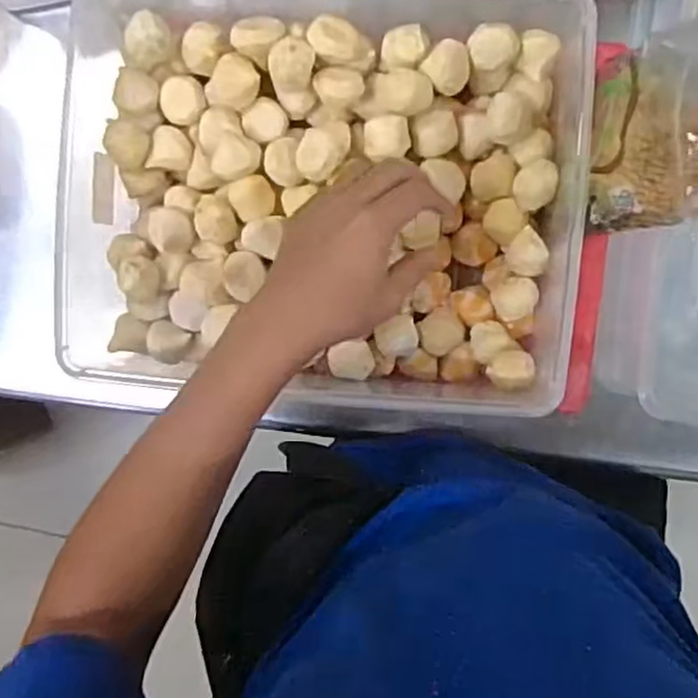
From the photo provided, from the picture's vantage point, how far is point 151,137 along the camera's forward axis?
536 mm

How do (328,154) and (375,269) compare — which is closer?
(375,269)

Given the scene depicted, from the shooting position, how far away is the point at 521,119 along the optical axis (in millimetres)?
495

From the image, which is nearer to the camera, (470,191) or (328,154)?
(328,154)

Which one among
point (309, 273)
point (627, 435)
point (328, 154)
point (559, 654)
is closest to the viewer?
point (559, 654)

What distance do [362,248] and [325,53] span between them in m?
0.177

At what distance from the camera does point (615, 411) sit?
0.593m

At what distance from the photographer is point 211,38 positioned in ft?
1.661

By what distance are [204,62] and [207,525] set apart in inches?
12.99

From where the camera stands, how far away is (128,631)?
404 millimetres

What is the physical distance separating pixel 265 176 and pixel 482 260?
18.2cm

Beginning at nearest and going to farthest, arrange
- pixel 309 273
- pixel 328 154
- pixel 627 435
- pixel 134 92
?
pixel 309 273
pixel 328 154
pixel 134 92
pixel 627 435

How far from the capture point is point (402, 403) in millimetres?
571

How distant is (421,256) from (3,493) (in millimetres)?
1638

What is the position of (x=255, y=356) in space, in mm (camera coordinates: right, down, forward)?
(-57, 4, 423)

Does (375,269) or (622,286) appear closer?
(375,269)

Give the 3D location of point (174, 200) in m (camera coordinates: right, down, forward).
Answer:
(-0.136, -0.116, 0.543)

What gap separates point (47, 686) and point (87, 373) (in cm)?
21.8

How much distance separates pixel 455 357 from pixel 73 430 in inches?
48.31

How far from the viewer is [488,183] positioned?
523mm

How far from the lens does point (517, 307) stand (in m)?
0.522

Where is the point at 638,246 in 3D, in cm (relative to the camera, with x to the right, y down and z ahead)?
(22.9, -8.1, 55.5)

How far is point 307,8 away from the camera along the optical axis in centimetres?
58.1
